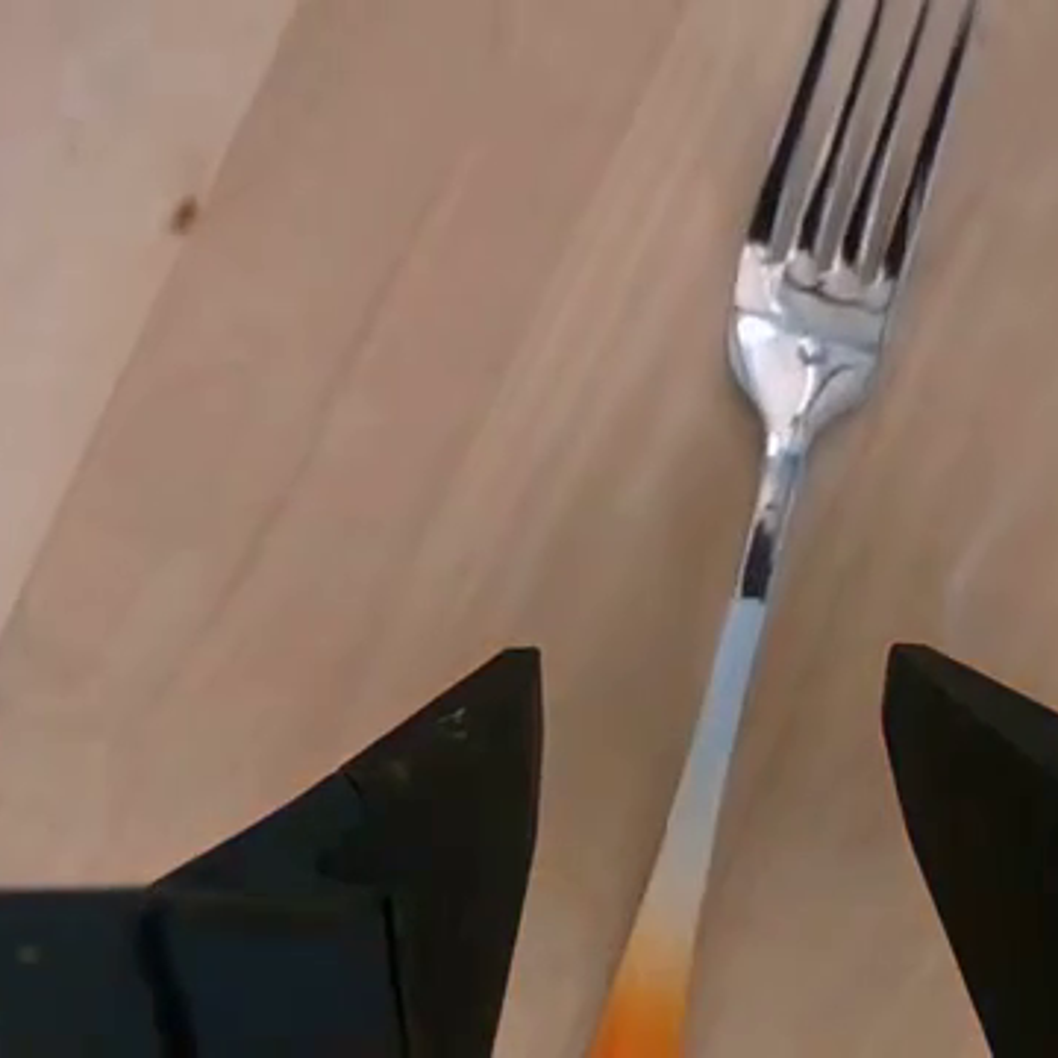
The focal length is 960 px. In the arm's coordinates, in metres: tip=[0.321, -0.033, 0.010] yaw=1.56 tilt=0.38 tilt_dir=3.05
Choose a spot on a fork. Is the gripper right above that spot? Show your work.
Fork: at (774, 471)
Spot straight below the gripper: (707, 694)
Offset right in the image ≈ 0.009 m
Offset up in the image ≈ 0.028 m
Image right, in the arm's axes = (cos(yaw), sin(yaw)) = (cos(1.56), sin(1.56)) = (0.011, 1.000)
Image up, in the arm's axes = (-sin(yaw), cos(yaw)) = (-1.000, 0.011)
Move = offset right × image right + offset up × image up = 0.009 × (0.011, 1.000) + 0.028 × (-1.000, 0.011) = (-0.028, 0.009) m
New position = tip + move = (0.321, -0.033) + (-0.028, 0.009) = (0.293, -0.024) m
Distance to move = √((-0.028)² + 0.009²) = 0.029 m
Lined up (within 0.02 m)? 0.029 ≥ 0.02, so no
